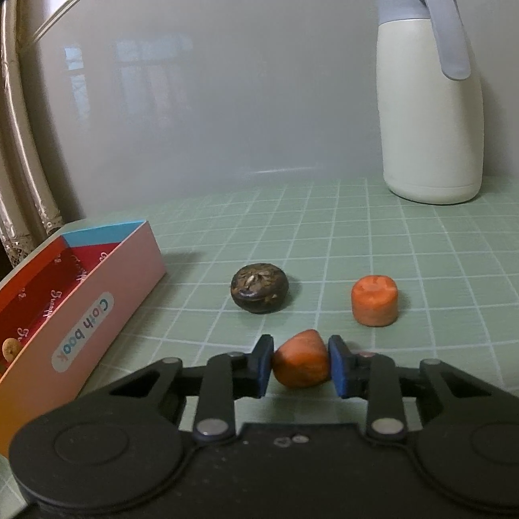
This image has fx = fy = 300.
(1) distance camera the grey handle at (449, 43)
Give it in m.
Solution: It's 0.171 m away.
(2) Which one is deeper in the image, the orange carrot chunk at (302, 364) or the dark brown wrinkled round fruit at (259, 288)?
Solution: My answer is the dark brown wrinkled round fruit.
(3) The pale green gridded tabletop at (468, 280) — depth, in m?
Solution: Roughly 0.201 m from the viewpoint.
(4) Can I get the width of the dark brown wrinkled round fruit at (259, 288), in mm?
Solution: Close to 42 mm.
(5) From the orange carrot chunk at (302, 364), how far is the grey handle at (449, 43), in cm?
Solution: Approximately 26.9 cm.
